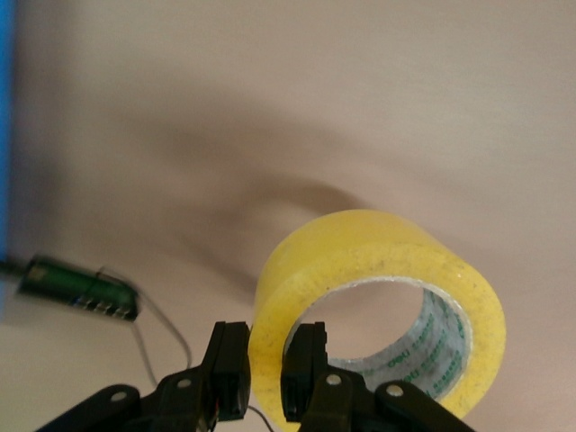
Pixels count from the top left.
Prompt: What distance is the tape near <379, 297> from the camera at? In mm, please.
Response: approx. 287 mm

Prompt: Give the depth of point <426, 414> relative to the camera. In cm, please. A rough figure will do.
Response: approx. 10 cm

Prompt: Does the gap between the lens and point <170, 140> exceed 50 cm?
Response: no

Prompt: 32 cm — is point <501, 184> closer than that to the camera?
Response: yes

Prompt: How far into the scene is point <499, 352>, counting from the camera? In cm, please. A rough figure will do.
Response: approx. 15 cm

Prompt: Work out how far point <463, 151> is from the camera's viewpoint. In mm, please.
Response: approx. 247 mm

